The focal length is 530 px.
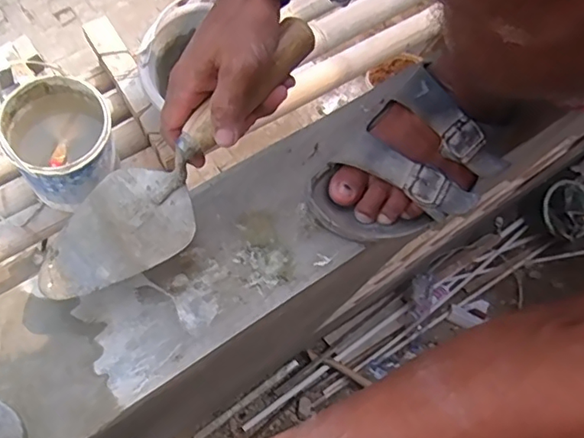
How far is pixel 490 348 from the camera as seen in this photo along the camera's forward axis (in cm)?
34.6

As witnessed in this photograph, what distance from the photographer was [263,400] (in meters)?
1.928

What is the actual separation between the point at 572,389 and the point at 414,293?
1802 mm

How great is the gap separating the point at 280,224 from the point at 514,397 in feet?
0.733

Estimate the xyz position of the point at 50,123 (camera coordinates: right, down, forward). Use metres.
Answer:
(-0.431, -0.171, 0.899)

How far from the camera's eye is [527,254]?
2.180 metres

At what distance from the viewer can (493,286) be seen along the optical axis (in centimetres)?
215.9

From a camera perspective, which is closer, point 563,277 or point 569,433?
point 569,433

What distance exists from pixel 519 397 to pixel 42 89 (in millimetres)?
823

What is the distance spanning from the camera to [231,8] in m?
0.360

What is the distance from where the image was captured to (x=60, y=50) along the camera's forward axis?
2.480 metres

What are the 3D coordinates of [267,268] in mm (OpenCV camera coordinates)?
(-22, 43, 454)

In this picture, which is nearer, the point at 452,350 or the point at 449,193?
the point at 452,350

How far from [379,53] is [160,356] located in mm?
947

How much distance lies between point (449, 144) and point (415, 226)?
7.4 centimetres

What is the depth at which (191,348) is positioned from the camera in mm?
417

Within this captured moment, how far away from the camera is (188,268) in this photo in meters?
0.444

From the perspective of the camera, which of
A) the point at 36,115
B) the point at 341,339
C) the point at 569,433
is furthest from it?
the point at 341,339

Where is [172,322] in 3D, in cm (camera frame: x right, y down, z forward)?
(-9.9, 8.5, 42.3)

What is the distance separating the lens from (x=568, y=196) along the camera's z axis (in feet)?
6.999

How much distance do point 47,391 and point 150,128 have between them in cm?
66.1

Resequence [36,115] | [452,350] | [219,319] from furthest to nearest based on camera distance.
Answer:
[36,115] → [219,319] → [452,350]
